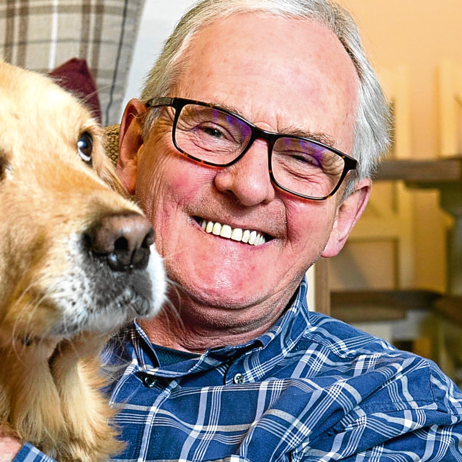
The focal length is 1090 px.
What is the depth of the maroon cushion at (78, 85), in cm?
82.6
